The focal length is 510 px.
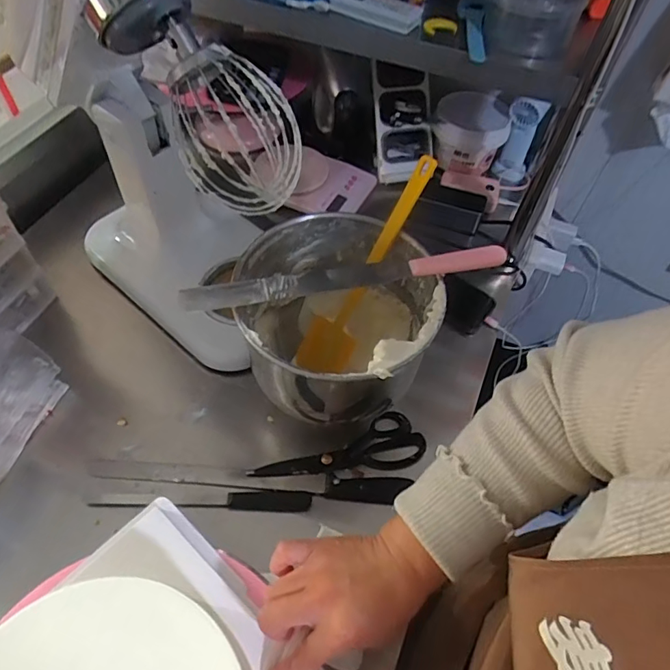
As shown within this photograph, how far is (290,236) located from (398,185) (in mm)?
393

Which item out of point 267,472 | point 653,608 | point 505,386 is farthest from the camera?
point 267,472

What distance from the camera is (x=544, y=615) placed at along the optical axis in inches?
10.71

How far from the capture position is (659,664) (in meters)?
0.233

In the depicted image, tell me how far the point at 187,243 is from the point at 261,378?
0.909 feet

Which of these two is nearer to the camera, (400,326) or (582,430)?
(582,430)

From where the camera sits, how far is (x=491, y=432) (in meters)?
0.419

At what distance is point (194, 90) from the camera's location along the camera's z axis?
0.547m

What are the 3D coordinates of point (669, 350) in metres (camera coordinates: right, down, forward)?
(0.189, 0.009, 0.290)

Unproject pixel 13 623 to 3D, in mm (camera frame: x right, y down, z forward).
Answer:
(-214, 191, 333)

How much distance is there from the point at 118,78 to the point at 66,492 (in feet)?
1.695

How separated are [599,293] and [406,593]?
3.060 ft

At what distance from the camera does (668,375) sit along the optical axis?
0.931ft

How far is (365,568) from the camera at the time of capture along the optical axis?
39.4 centimetres

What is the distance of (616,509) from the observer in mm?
266

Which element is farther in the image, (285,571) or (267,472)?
(267,472)

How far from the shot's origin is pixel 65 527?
1.946 feet

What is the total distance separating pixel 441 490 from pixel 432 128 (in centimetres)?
70.2

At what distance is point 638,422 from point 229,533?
0.471 metres

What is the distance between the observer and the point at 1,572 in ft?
1.845

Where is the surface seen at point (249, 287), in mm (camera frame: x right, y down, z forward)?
(-90, -50, 534)

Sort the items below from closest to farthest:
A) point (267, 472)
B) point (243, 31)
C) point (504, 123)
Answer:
point (267, 472)
point (243, 31)
point (504, 123)
